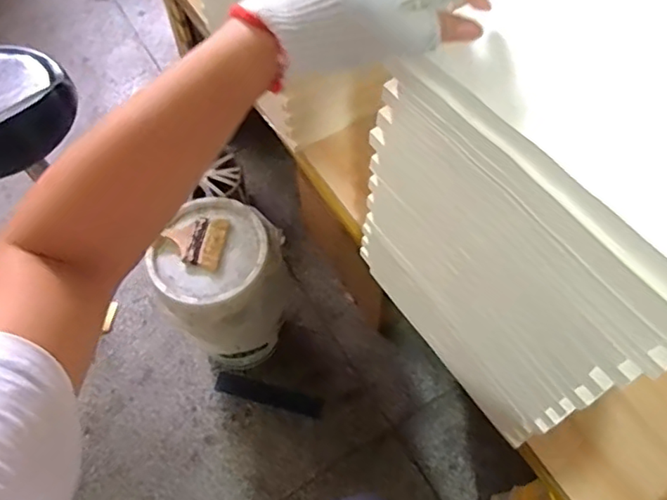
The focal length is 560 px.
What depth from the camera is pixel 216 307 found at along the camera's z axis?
3.575 feet

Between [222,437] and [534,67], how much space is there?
1259 millimetres

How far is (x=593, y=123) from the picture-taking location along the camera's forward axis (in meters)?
0.367

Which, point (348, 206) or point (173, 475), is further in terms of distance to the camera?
point (173, 475)

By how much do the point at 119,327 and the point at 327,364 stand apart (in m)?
0.583

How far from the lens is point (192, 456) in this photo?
1396mm

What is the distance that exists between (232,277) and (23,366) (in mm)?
829

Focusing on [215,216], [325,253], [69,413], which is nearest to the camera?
[69,413]

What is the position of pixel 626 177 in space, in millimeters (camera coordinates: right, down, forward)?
(182, -45, 348)

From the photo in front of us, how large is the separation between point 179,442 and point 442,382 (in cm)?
68.8

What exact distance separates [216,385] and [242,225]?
51.6cm

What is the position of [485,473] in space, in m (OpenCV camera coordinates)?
(0.367, 0.541, 1.357)

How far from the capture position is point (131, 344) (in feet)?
4.945

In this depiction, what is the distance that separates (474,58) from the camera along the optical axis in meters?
0.372

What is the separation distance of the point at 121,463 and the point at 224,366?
1.095 ft

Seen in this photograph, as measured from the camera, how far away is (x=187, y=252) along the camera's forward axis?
112.3 centimetres

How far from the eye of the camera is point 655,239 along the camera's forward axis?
328mm

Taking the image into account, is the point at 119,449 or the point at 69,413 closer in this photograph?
the point at 69,413

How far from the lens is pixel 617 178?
34.8 centimetres

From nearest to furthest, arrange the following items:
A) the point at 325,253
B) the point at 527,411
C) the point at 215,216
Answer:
the point at 527,411, the point at 215,216, the point at 325,253

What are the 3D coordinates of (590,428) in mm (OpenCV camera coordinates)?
(278, 194, 608)

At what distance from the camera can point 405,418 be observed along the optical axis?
1417mm

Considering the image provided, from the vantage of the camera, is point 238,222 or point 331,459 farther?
point 331,459
